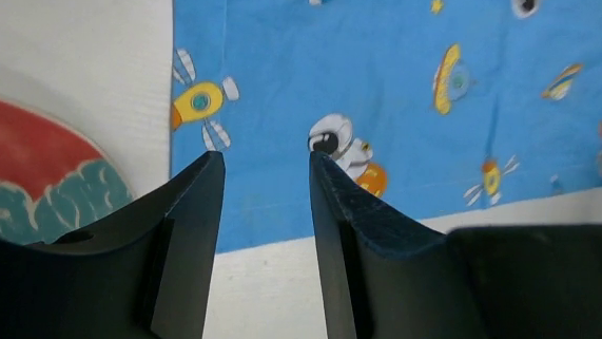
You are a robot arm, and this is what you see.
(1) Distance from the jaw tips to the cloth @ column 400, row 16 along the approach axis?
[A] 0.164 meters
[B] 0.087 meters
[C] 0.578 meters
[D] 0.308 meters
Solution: A
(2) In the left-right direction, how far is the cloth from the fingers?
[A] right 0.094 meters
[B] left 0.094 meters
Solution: A
